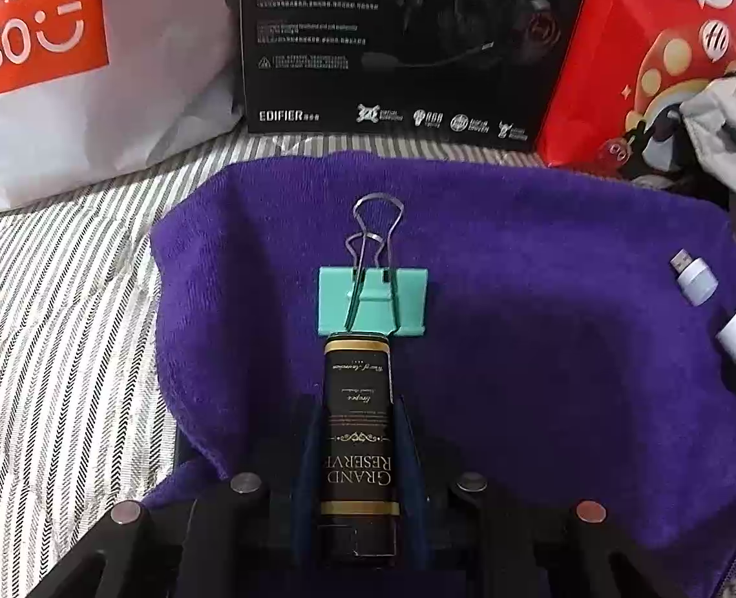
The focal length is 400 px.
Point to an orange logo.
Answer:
[39, 25]

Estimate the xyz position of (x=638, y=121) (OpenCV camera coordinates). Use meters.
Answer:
(0.196, -0.128, 0.216)

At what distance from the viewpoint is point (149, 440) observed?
0.125 m

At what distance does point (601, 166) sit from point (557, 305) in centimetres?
15.7

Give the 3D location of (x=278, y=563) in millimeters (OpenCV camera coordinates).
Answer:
(-17, 52, 64)

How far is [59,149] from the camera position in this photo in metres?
0.159

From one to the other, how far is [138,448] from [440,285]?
14.2cm

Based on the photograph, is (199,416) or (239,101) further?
(239,101)

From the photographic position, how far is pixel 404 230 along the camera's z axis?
0.184 m

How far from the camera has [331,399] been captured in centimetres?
11.9

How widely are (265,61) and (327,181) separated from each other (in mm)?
108

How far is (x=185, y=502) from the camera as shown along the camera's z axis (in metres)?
0.072

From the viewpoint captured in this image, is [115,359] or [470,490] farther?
[115,359]

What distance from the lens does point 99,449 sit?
0.391ft

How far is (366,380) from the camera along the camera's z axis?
0.404 ft

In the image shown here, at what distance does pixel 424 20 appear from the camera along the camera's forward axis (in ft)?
0.624

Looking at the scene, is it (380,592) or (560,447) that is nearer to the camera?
(380,592)

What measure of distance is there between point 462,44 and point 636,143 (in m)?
0.151
